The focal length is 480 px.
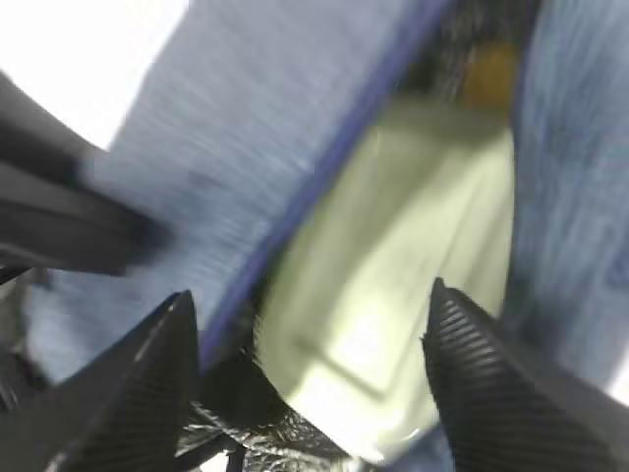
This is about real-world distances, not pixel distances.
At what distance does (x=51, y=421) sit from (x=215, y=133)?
94 millimetres

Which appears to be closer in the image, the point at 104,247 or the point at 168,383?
the point at 168,383

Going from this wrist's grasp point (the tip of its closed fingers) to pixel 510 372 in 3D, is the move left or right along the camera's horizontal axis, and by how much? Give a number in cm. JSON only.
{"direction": "right", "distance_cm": 3.4}

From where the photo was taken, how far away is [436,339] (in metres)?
0.112

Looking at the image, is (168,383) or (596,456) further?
(168,383)

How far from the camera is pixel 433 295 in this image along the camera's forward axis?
0.373 ft

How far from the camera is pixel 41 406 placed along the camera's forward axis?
0.071 metres

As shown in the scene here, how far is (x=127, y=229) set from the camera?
15.8 cm

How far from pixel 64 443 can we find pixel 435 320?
0.078m

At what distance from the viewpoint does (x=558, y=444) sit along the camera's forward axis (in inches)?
2.49

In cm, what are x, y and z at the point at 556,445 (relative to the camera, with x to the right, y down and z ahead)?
(3.1, 3.0, 6.3)

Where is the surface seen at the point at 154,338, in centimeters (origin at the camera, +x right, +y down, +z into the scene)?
(-3.1, 2.3, 9.1)

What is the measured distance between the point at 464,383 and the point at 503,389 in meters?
0.018

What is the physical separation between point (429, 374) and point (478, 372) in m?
0.030

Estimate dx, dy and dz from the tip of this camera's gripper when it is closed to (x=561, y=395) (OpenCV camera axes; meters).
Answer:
(0.038, 0.002, -0.047)

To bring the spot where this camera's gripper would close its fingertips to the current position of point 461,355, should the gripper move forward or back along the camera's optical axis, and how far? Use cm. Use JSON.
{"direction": "back", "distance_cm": 2.4}

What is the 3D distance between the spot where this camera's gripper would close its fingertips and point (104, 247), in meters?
0.075

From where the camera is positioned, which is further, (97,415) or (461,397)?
(461,397)

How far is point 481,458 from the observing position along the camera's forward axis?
89 millimetres

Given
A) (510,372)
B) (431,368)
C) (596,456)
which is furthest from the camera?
(431,368)

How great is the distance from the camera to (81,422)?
6.7 centimetres

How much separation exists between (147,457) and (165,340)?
20mm

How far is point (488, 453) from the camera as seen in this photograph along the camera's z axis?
0.086m

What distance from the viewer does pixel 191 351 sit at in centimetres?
11.2

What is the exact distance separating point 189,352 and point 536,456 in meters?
0.073

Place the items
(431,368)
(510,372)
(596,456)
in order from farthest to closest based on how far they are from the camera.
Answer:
(431,368) > (510,372) > (596,456)

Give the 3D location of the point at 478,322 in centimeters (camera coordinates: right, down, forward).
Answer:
(3.2, 2.1, 9.7)
